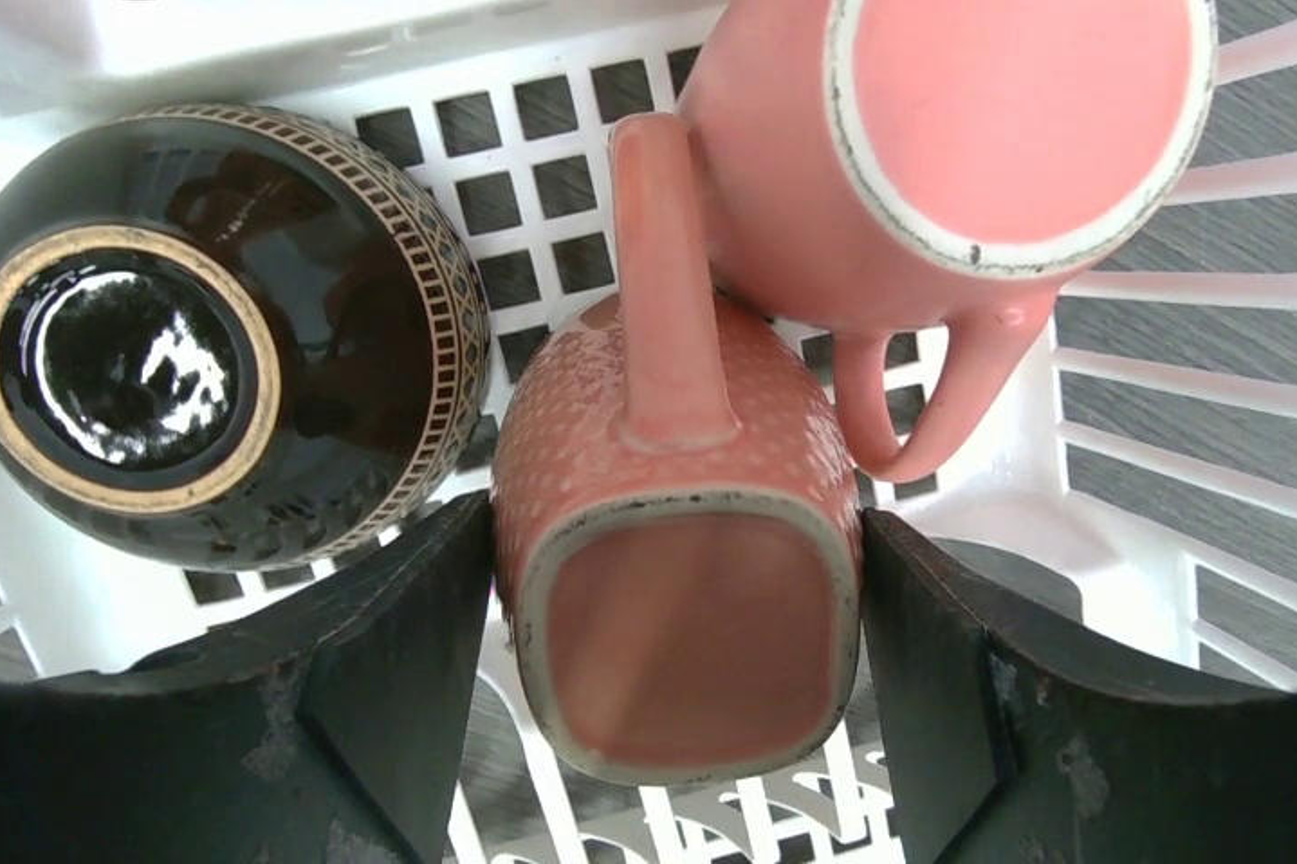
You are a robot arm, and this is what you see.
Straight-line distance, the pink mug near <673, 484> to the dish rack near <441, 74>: fourteen centimetres.
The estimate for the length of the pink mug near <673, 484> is ten centimetres.
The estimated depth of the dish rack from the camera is nineteen centimetres.
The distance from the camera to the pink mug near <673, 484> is ten centimetres.
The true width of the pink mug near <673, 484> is six centimetres.
